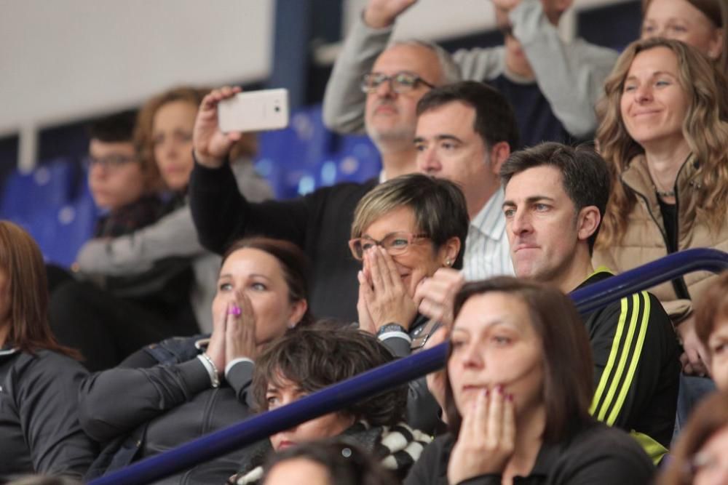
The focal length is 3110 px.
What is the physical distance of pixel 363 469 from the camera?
421 centimetres

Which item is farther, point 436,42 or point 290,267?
point 436,42

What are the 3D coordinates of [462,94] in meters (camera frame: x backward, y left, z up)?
(-7.77, -0.25, 0.37)

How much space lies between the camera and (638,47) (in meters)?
7.41

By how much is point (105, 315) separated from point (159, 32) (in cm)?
674

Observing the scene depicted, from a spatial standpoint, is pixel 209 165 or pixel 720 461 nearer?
pixel 720 461

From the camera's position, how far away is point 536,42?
8164 millimetres

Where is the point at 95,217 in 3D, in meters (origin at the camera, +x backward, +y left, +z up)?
(-13.53, 1.17, 0.11)

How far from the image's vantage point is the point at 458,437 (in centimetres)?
486

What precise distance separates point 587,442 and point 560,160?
1.92 metres

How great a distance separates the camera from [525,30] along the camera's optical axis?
26.8ft

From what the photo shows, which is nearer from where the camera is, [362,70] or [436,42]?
[362,70]

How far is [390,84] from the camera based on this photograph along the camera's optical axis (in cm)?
845

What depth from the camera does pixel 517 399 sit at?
4.63 meters

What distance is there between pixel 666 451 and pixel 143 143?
5.12 metres

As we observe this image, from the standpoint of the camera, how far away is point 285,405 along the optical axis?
5.31m

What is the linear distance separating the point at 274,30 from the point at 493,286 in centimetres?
913

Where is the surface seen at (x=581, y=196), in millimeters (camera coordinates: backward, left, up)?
(-6344, -443, 93)

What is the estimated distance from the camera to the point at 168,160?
32.5 feet

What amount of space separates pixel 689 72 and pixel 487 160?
701mm

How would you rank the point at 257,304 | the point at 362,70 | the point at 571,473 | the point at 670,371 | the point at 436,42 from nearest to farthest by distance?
the point at 571,473
the point at 670,371
the point at 257,304
the point at 362,70
the point at 436,42

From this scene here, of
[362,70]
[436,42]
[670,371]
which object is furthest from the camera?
[436,42]

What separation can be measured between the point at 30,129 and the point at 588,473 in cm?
1233
